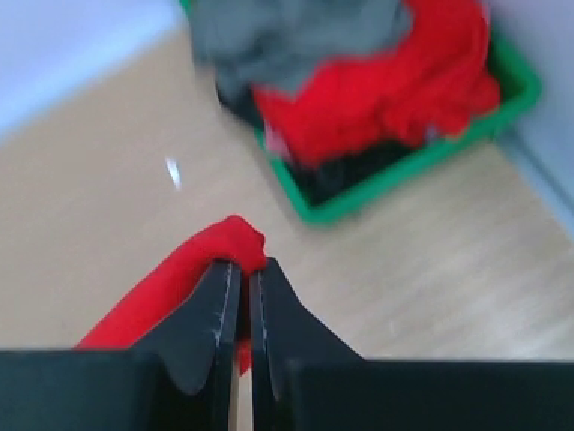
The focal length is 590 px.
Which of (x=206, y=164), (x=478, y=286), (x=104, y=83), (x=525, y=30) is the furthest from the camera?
(x=104, y=83)

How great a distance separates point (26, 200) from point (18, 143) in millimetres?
85

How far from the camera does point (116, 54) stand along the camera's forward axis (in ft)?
2.418

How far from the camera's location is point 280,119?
558mm

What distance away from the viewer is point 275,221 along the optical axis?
611 millimetres

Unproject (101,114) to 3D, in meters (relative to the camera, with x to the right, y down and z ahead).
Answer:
(-0.229, -0.124, 0.711)

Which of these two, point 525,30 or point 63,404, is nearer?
point 63,404

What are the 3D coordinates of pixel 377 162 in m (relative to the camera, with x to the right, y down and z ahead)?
(0.084, -0.049, 0.552)

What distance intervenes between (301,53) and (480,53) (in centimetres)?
15.7

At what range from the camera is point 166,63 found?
2.348 feet

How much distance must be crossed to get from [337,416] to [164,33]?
759 millimetres

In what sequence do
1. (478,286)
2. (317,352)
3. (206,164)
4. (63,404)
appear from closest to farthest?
1. (63,404)
2. (317,352)
3. (478,286)
4. (206,164)

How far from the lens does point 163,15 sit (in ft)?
2.408

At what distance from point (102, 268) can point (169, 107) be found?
0.668ft

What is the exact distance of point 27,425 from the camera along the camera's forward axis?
31 mm

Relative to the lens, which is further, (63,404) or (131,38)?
(131,38)

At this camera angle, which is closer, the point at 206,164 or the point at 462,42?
the point at 462,42

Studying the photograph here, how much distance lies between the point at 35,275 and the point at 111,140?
18.0cm

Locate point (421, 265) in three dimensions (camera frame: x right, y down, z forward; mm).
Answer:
(126, 46, 563)

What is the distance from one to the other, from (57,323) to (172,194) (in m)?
0.186

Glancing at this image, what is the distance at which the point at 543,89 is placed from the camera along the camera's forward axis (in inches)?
20.99

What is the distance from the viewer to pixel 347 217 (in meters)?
0.595

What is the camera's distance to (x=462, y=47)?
1.694ft
